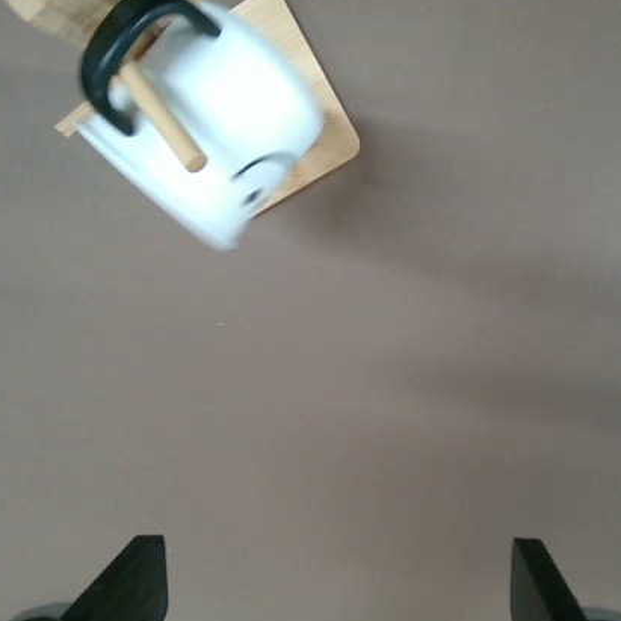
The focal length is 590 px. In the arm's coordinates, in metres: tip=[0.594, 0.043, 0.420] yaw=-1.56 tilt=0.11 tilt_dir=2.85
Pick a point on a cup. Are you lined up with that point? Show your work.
Cup: pixel (213, 123)
Spot straight below the gripper: (380, 327)
Offset right in the image ≈ -0.065 m
Offset up in the image ≈ 0.145 m
Image right, in the arm's axes = (cos(yaw), sin(yaw)) = (cos(-1.56), sin(-1.56)) = (0.011, -1.000)
Image up, in the arm's axes = (-sin(yaw), cos(yaw)) = (1.000, 0.011)
Move = offset right × image right + offset up × image up = -0.065 × (0.011, -1.000) + 0.145 × (1.000, 0.011) = (0.144, 0.067) m
New position = tip + move = (0.594, 0.043) + (0.144, 0.067) = (0.738, 0.110) m
Length of the move = √(0.144² + 0.067²) = 0.159 m
Lined up (within 0.02 m)? 0.159 ≥ 0.02, so no
